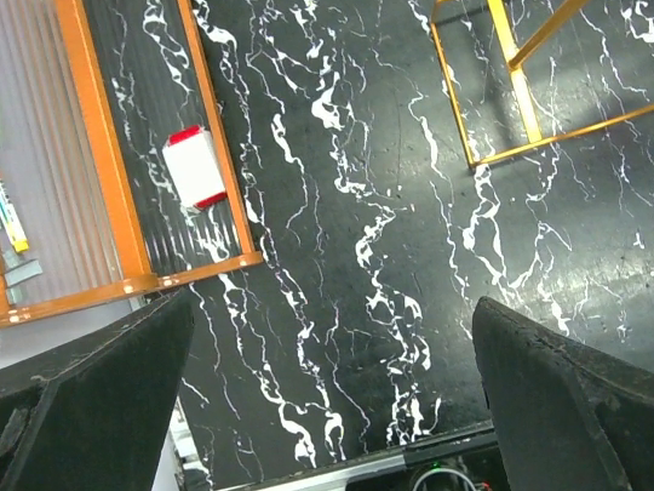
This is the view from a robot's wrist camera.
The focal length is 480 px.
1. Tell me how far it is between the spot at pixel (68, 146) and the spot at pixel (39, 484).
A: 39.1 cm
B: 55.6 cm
A
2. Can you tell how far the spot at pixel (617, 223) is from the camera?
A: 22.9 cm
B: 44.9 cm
B
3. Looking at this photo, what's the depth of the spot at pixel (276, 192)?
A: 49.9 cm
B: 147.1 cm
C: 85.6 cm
A
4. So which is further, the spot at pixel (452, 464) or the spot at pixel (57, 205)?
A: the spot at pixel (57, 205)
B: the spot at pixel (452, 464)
B
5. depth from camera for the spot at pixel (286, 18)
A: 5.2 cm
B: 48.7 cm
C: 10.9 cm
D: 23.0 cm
B
